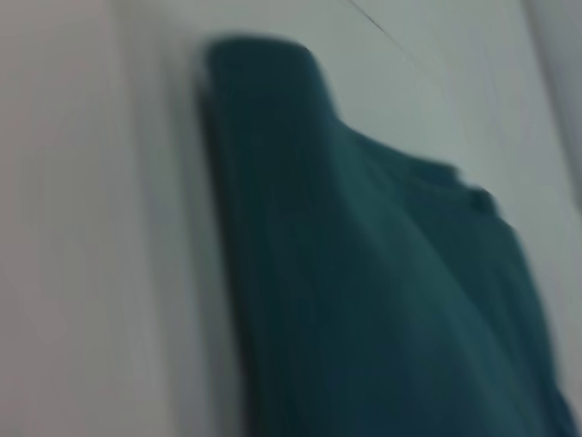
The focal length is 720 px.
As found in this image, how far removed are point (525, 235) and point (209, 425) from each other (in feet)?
1.462

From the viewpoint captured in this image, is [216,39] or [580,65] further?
[580,65]

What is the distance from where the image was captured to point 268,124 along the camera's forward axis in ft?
0.942

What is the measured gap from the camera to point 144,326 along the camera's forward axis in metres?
0.232

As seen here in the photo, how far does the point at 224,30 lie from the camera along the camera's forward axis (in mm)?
329

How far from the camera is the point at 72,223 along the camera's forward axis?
222mm

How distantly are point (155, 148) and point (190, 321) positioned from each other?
6.4 centimetres

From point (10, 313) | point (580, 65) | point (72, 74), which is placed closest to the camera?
point (10, 313)

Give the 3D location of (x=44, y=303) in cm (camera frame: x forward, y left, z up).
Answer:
(20.5, 6.8, -2.3)

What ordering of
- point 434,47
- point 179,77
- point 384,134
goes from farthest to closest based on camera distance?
point 434,47 → point 384,134 → point 179,77

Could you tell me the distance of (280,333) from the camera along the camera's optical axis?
26.3cm

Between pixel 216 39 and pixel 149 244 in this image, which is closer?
pixel 149 244

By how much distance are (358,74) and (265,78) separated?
15.5cm

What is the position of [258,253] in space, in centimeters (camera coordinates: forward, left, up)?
(27.2, 1.2, -1.3)

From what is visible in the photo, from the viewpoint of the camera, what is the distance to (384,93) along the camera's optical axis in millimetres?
462

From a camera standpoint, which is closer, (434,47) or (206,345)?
(206,345)

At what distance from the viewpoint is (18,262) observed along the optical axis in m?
0.202

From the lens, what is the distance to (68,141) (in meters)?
0.232

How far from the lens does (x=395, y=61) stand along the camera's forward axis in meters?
0.498

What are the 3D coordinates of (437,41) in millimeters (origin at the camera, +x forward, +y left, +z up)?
(594, -120, 146)

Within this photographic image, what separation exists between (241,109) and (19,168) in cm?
9.8

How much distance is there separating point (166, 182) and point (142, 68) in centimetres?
4.5

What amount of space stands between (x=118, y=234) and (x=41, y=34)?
6.9 cm
